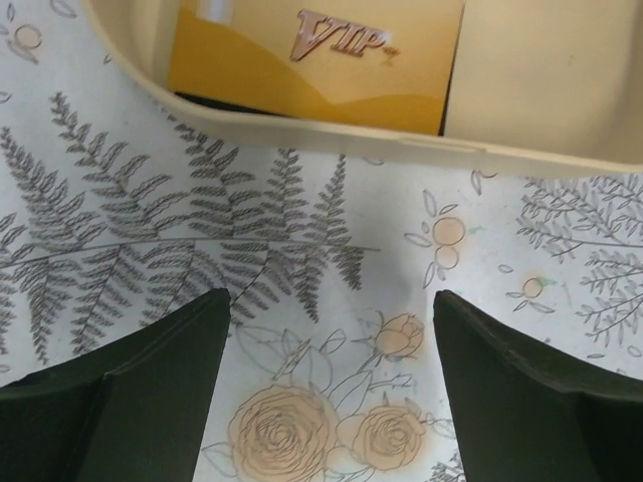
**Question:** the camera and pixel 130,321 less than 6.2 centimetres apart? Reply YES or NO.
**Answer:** NO.

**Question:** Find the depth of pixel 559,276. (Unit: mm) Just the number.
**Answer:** 170

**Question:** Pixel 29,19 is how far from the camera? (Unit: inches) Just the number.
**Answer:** 5.5

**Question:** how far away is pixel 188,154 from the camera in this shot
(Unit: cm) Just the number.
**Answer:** 14.9

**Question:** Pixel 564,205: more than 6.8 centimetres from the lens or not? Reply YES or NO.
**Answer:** YES.

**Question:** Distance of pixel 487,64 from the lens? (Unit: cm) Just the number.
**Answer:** 16.1

